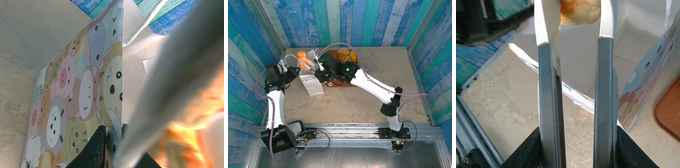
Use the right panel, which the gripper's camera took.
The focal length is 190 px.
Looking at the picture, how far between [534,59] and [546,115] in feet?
0.317

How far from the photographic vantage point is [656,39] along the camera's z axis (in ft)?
1.308

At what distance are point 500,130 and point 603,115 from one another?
42.6cm

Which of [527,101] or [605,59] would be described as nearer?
[605,59]

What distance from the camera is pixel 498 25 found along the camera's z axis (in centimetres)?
16.4

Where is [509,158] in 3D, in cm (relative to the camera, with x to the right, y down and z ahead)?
(-2.0, 2.5, 6.6)

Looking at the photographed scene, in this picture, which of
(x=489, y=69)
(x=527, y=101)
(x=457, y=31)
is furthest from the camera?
(x=489, y=69)

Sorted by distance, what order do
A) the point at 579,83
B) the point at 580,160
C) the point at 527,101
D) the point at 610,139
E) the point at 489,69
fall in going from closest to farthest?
the point at 610,139 → the point at 580,160 → the point at 579,83 → the point at 527,101 → the point at 489,69

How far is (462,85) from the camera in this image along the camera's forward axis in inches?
23.36

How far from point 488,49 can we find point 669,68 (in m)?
0.493

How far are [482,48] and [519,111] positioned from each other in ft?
0.786

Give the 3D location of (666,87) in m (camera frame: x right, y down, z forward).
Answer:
(0.194, 0.006, 0.366)

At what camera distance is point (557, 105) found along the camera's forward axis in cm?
8.7

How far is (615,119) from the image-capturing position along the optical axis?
83mm

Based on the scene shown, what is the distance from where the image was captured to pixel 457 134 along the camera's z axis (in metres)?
0.497

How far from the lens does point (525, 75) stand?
0.483 metres

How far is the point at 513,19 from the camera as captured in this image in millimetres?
173

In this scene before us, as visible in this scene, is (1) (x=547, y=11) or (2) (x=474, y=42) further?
(2) (x=474, y=42)

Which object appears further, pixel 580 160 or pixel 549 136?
pixel 580 160

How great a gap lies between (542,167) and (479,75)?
1.754 ft

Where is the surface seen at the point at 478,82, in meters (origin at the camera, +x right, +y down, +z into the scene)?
(-0.245, -0.004, 0.524)

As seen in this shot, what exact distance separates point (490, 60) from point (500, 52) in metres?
0.055

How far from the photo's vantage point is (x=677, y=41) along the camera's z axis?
38.5 centimetres
